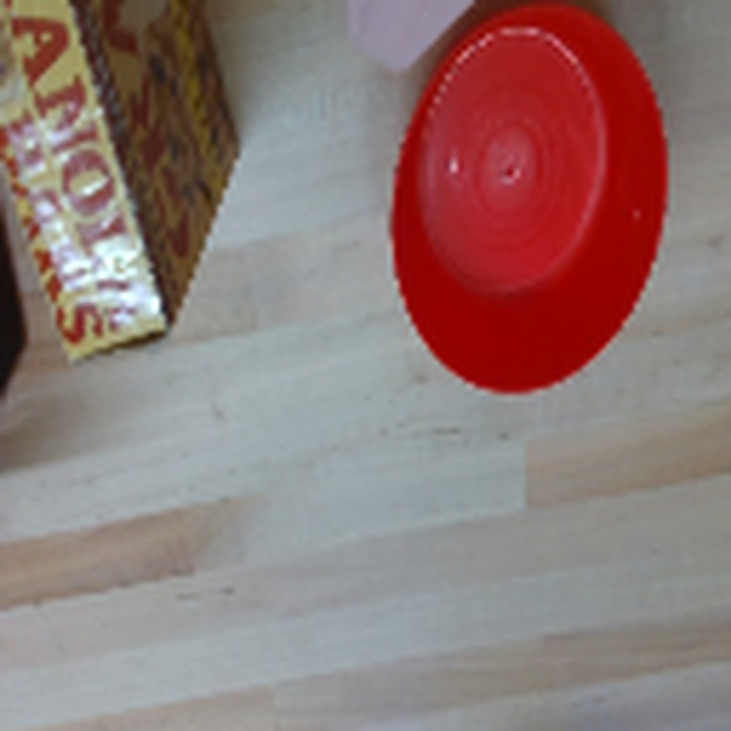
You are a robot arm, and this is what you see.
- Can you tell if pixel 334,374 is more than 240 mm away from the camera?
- yep
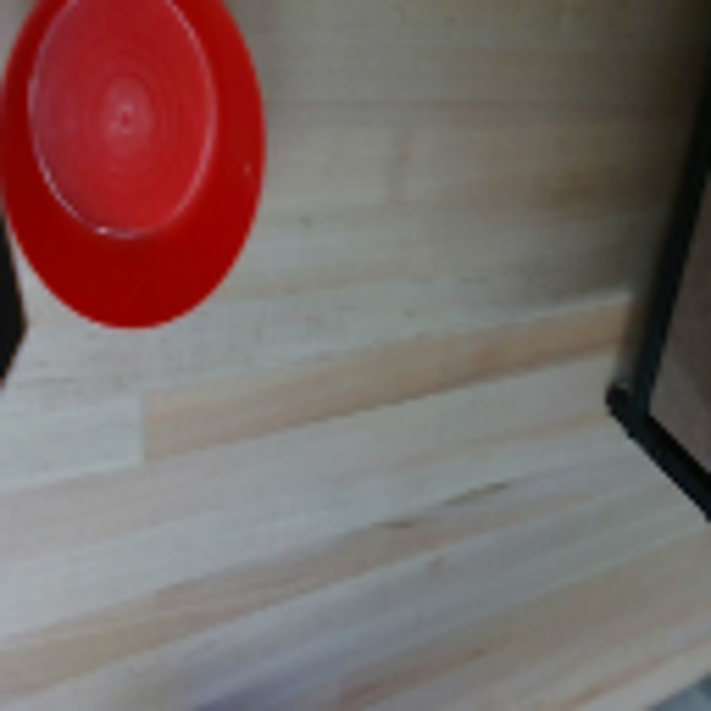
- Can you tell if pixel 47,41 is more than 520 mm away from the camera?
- nope
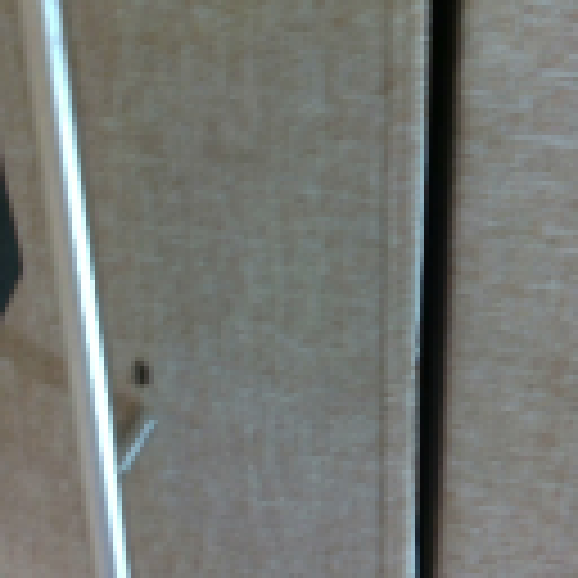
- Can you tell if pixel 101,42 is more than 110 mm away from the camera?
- yep
